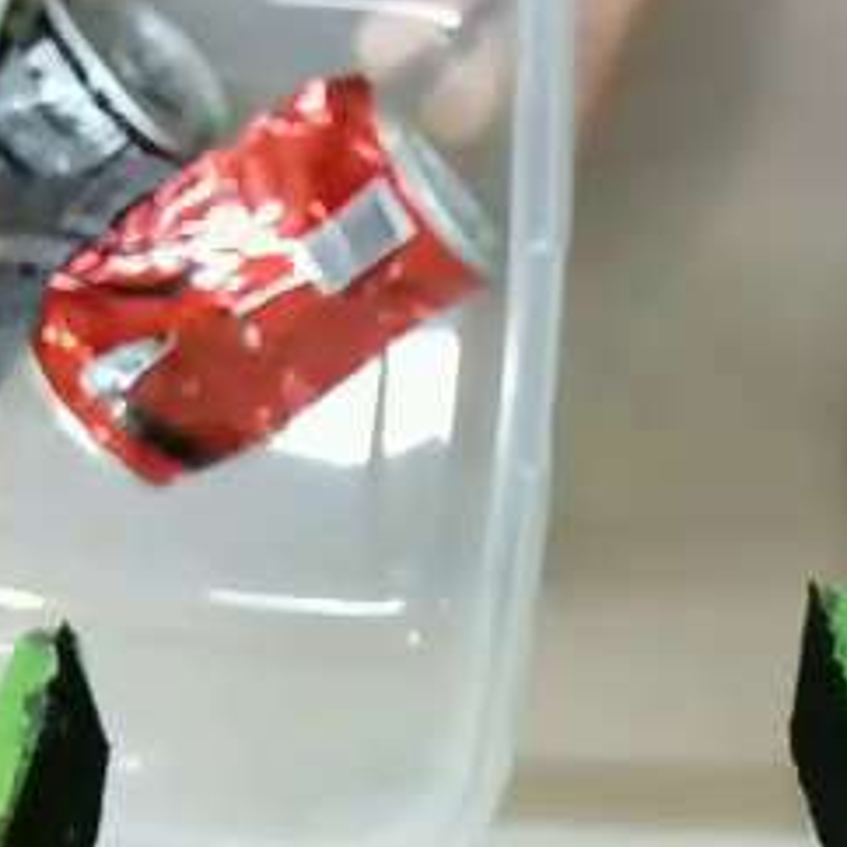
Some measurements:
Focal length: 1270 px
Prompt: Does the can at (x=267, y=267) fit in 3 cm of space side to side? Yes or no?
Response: no

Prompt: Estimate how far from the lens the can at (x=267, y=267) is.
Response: approximately 25.5 cm

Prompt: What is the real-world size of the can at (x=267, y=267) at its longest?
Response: approximately 9.3 cm

